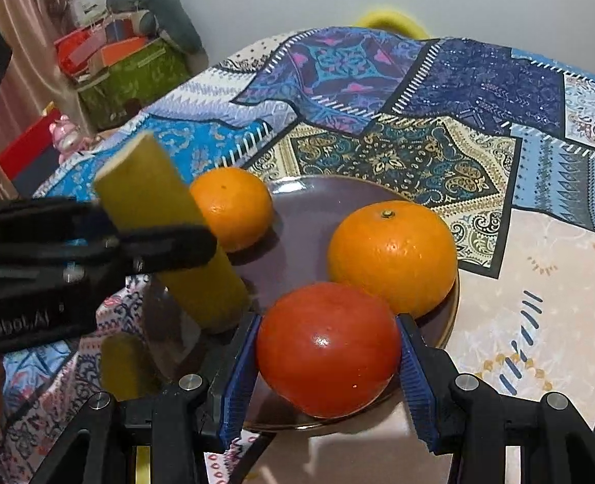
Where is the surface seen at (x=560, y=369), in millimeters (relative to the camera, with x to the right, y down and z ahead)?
(143, 71, 120)

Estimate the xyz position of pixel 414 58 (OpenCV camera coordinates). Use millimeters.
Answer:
(163, -267, 381)

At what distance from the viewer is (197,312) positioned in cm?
15.9

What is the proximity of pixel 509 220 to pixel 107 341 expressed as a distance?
0.287 metres

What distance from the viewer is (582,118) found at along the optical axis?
9.28 inches

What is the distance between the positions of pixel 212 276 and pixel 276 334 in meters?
0.066

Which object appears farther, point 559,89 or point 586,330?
point 559,89

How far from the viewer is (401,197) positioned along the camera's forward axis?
216 mm

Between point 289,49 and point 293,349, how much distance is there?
1.457 feet

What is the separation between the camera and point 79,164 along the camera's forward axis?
0.326 metres

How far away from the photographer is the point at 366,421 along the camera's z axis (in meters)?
0.134

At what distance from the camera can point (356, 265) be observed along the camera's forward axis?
144mm

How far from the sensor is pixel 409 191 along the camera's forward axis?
0.801 feet

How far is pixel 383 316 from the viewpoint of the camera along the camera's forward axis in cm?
9.6

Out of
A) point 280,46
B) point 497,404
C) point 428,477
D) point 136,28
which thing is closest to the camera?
point 497,404

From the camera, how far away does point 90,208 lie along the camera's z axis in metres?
0.131

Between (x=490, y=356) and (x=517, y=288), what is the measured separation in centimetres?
5.0

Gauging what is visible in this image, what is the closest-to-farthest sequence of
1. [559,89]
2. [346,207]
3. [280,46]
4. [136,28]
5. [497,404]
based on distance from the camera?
[497,404] → [346,207] → [559,89] → [280,46] → [136,28]

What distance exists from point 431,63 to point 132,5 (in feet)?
4.739

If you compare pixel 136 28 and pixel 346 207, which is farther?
pixel 136 28

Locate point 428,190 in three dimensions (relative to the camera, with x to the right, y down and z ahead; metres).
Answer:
(0.105, -0.042, 0.239)

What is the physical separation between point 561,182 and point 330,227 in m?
0.229
